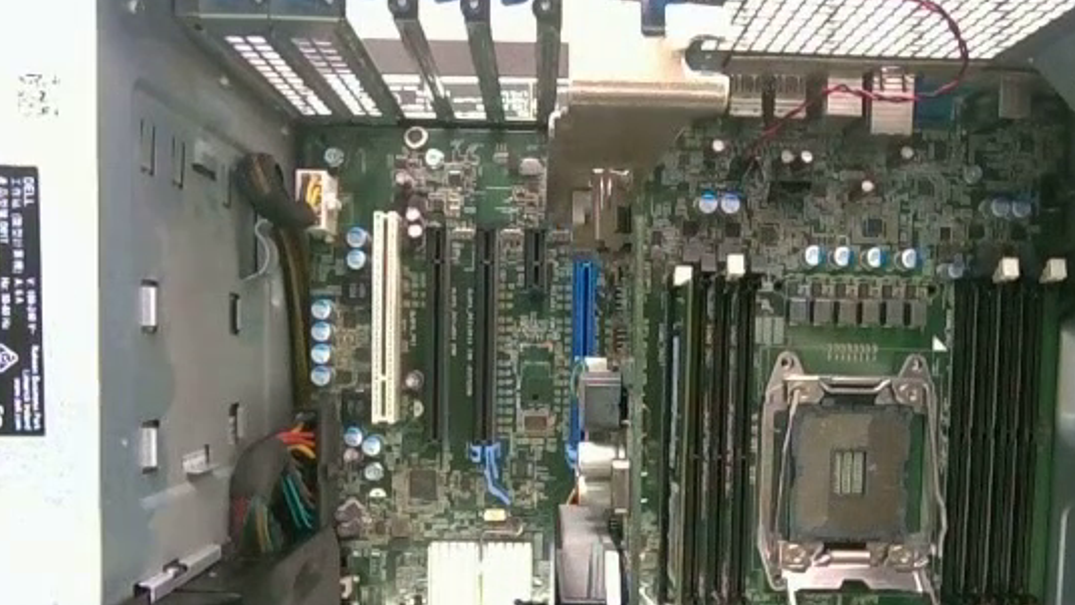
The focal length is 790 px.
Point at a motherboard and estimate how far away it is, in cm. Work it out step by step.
Position in the image: (818, 304)
Edges: (322, 392), (1050, 425)
Apparent size = sqrt((1050 - 322)**2 + (425 - 392)**2) = 729 px
Physical size ~ 31.5 cm
Depth = focal length * physical size / apparent size = 790 * 31.5 / 729 = 34.1 cm
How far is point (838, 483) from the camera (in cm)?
34.0
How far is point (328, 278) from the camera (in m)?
0.332
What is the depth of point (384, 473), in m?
0.337
